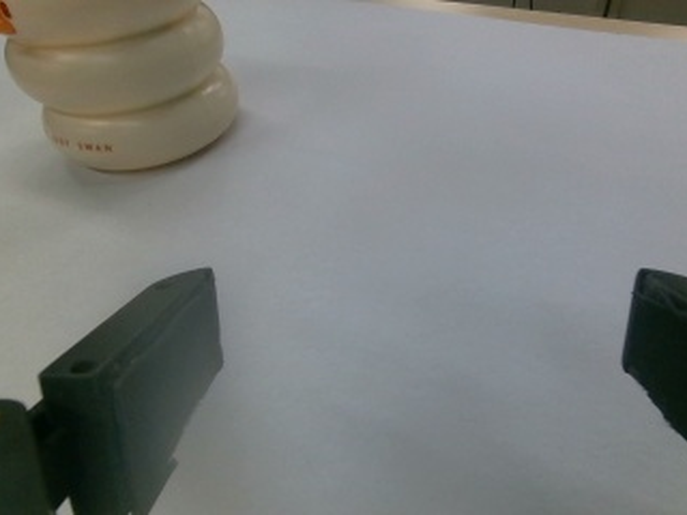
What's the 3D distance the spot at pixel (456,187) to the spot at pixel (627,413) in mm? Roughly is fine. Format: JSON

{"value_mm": 120}

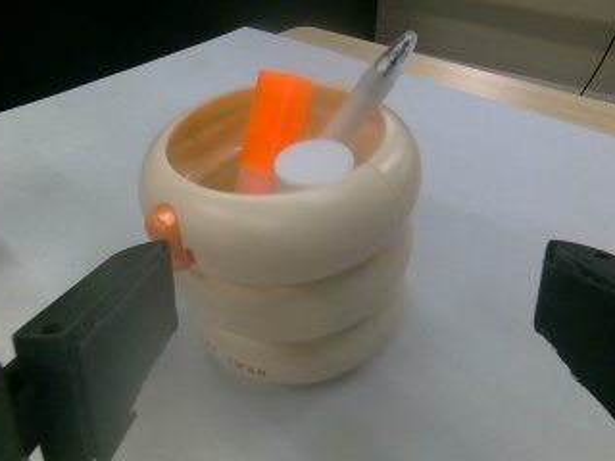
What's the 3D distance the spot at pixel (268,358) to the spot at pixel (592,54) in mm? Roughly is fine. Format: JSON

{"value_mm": 1429}

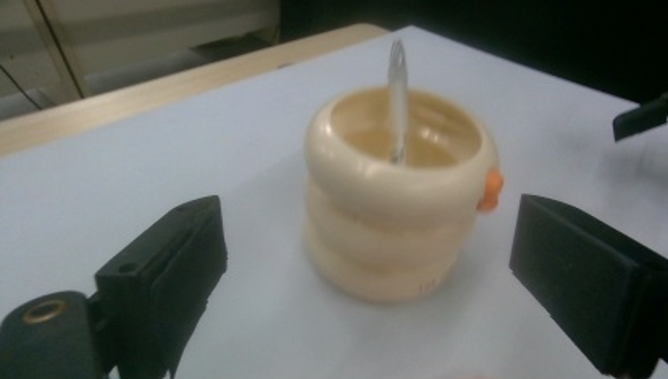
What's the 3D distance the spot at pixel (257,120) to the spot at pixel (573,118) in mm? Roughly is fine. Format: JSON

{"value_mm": 359}

